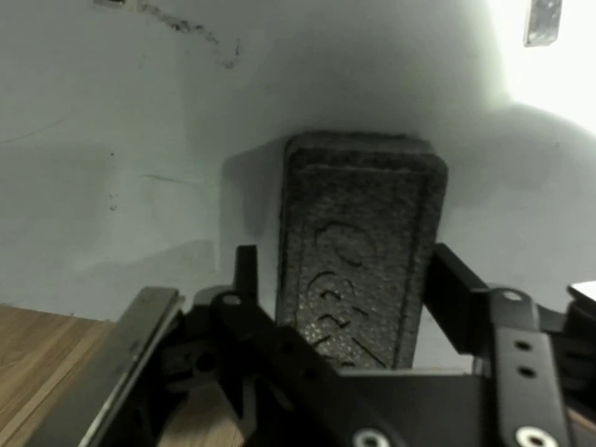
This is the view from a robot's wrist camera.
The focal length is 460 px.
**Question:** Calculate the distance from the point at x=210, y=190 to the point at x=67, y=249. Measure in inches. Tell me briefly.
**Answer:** It's about 2.7 in.

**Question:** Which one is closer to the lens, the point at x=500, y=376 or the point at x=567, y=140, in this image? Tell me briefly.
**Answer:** The point at x=500, y=376, it seems.

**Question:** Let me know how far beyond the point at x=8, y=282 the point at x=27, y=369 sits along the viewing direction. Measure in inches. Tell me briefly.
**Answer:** The point at x=27, y=369 sits 13.9 in further back.

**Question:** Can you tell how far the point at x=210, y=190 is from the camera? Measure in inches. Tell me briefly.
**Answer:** Looks like 6.9 in.

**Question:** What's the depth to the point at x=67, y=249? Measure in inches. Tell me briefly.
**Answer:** It's about 7.4 in away.

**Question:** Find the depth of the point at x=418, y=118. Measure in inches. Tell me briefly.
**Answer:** The point at x=418, y=118 sits about 6.5 in away.

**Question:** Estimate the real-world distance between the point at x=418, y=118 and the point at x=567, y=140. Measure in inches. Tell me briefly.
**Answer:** Just about 2.0 in.

